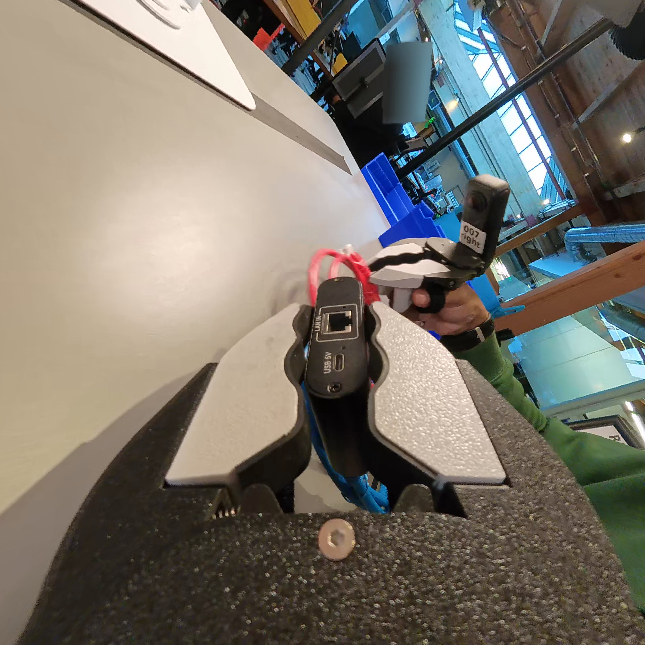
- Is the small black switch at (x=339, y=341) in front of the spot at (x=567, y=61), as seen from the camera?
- yes
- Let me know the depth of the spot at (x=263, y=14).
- It's 173.1 cm away.
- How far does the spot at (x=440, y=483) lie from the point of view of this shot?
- The spot at (x=440, y=483) sits about 6.0 cm away.
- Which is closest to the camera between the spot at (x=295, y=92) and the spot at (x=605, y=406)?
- The spot at (x=295, y=92) is closest.
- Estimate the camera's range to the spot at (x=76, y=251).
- Roughly 13.4 cm from the viewpoint.
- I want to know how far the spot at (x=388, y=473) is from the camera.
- That's 7.0 cm.
